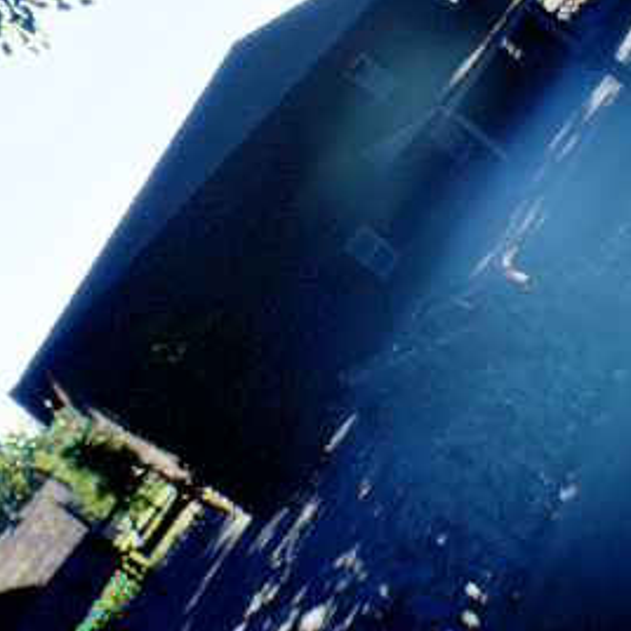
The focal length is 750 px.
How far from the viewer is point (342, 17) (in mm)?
24905

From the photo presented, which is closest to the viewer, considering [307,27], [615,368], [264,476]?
[615,368]

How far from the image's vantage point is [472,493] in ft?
24.1

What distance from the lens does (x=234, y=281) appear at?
74.1 feet

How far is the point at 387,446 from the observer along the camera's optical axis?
49.7 ft

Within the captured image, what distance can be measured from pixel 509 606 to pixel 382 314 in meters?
16.3

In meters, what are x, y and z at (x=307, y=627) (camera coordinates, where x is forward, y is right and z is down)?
(12.89, 0.03, 4.50)

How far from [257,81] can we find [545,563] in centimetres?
1958

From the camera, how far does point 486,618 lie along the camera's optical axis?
23.5 ft

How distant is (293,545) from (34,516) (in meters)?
55.8

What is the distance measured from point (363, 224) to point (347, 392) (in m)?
5.00

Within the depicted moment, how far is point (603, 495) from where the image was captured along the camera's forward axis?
749 cm

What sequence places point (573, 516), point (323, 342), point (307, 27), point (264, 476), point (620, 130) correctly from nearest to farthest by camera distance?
point (573, 516)
point (620, 130)
point (264, 476)
point (323, 342)
point (307, 27)

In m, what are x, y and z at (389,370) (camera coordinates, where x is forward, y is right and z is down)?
(14.19, 1.39, 0.94)

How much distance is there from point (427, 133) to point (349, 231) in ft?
15.0

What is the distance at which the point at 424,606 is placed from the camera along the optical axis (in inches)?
279

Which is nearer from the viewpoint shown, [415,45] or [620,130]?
[620,130]

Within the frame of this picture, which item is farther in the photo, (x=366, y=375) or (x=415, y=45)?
(x=415, y=45)

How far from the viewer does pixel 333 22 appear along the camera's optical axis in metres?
24.8

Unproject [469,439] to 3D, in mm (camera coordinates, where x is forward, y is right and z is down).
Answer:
(7425, 1486, 1138)

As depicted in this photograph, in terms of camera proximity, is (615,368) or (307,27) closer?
(615,368)

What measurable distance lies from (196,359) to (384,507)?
22.3 ft

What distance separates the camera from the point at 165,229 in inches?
884
